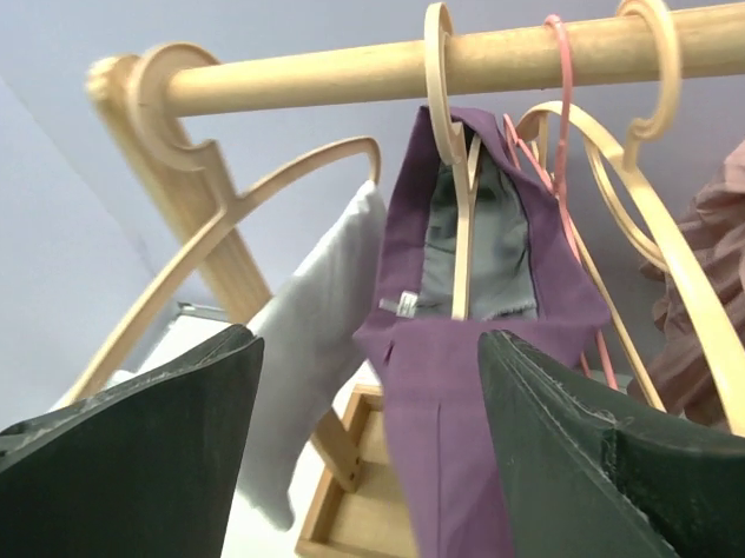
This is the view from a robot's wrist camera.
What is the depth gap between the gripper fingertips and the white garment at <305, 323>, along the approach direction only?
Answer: 18.0 cm
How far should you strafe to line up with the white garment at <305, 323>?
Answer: left 6.3 cm
